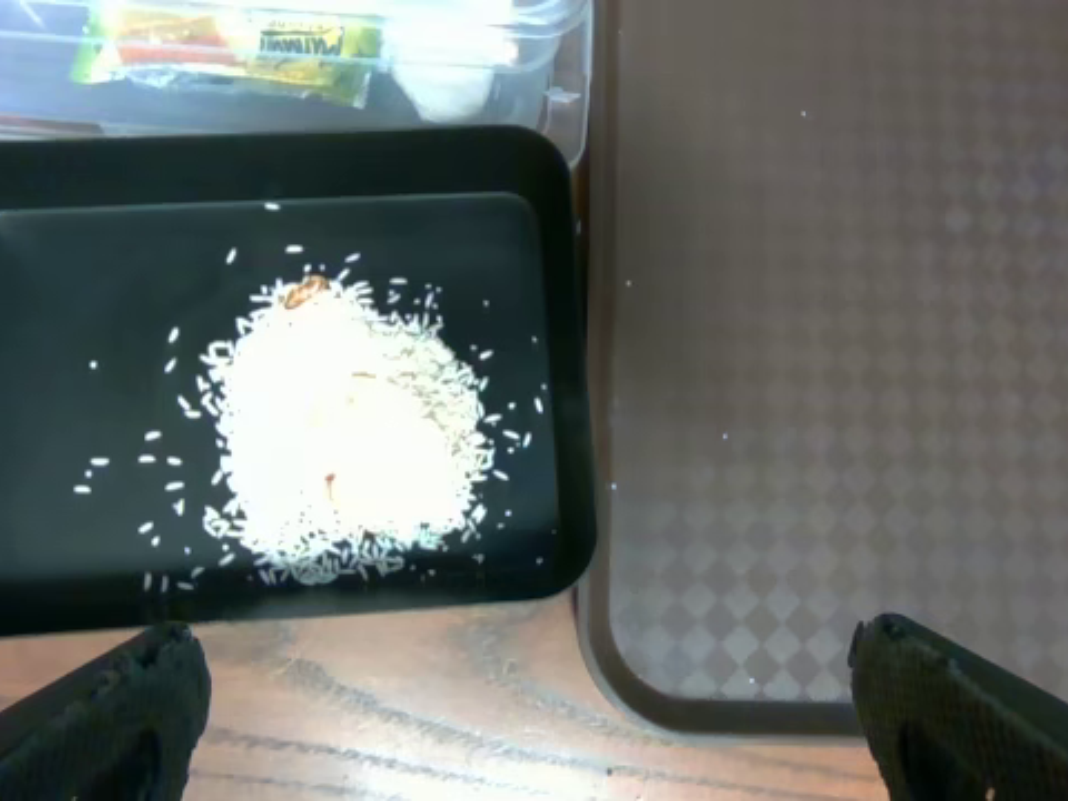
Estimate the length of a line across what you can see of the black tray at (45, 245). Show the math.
Real size ≈ 19.1 cm
Edges: (182, 138), (214, 617)
Apparent size = sqrt((214 - 182)^2 + (617 - 138)^2) = 480 px
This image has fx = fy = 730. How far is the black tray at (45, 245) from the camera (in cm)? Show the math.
Distance from the camera = focal length * real size / apparent size = 730 * 19.1 / 480 = 29.0 cm
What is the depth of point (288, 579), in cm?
29.2
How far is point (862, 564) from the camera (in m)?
0.307
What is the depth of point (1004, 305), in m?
0.332
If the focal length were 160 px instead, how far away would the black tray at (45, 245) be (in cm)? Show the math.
Distance from the camera = focal length * real size / apparent size = 160 * 19.1 / 480 = 6.4 cm
